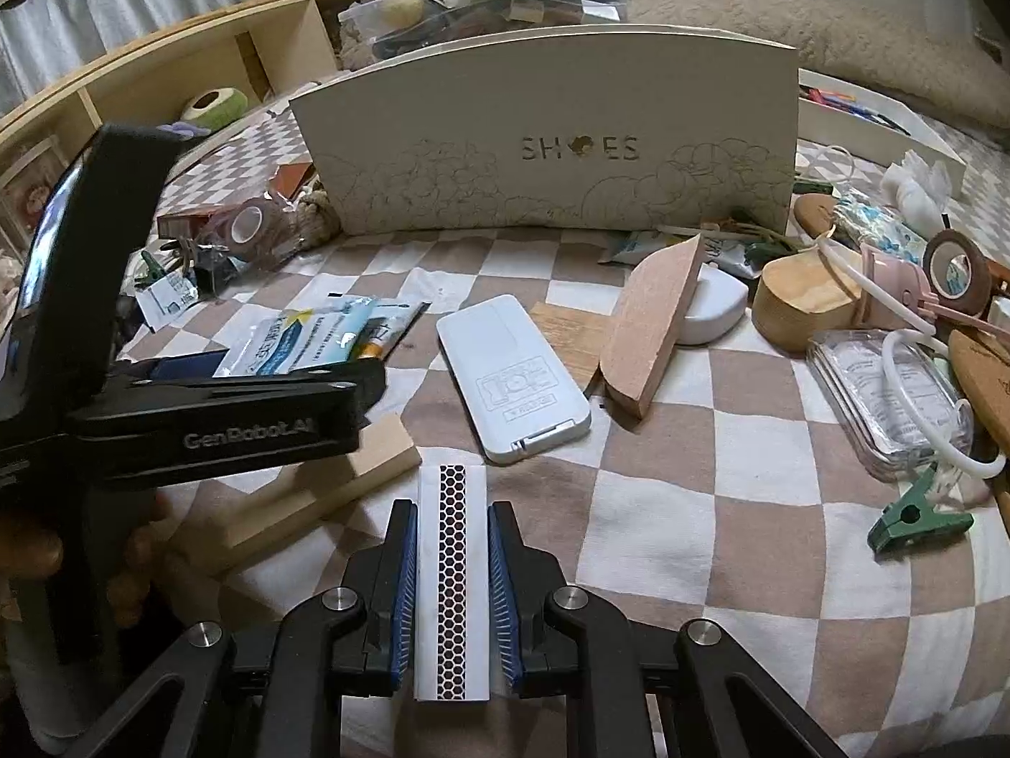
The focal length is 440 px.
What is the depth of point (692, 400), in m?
0.15
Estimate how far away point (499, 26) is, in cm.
39.4
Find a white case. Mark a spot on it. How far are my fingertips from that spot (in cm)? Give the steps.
Where the fingertips would meet: at (456, 522), depth ≈ 12.9 cm
White case: at (526, 404), depth ≈ 15.1 cm
Ahead = object depth - fingertip depth = 15.1 - 12.9 = 2.2 cm
Right of the fingertips ≈ 2.4 cm
Down from the fingertips ≈ -3.5 cm
Straight-line distance = sqrt(ahead^2 + right^2 + down^2) = sqrt(2.2^2 + 2.4^2 + (-3.5)^2) = 4.8 cm
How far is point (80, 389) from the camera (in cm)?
8.2
